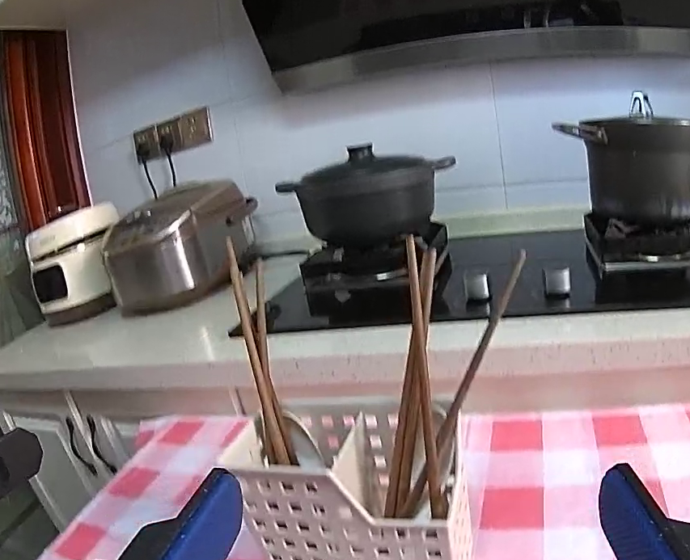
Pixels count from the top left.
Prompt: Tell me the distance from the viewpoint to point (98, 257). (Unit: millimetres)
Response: 1038 millimetres.

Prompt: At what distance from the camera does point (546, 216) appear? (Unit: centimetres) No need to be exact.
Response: 98 centimetres.

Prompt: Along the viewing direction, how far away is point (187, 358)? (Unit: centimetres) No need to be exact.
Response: 66 centimetres.

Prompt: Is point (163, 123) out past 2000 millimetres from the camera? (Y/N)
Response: N.

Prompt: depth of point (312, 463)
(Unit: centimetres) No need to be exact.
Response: 36 centimetres.

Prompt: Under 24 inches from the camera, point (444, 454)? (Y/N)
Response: Y.

